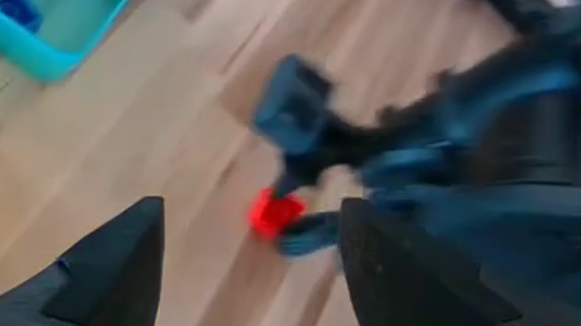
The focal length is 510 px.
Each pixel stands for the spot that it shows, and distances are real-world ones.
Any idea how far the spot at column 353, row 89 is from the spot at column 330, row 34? About 6.0cm.
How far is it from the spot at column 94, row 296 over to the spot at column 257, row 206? About 34.7cm.
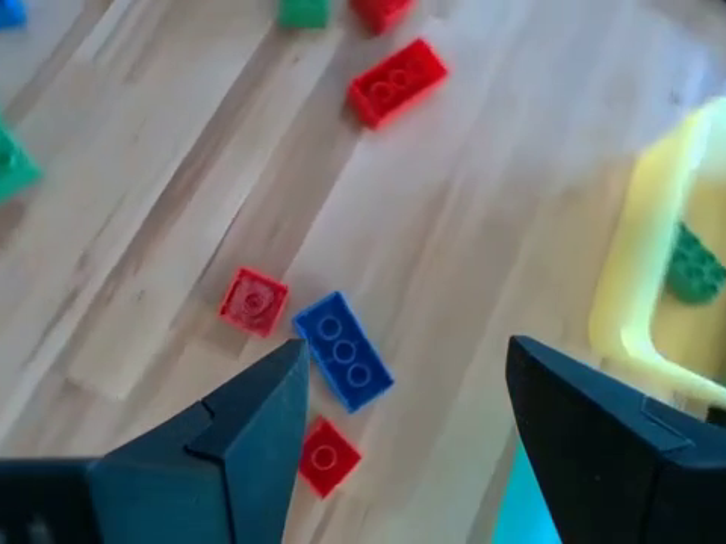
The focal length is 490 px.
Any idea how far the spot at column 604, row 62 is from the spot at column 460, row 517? About 35.8cm.
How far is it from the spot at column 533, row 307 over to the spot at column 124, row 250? About 26.7cm.
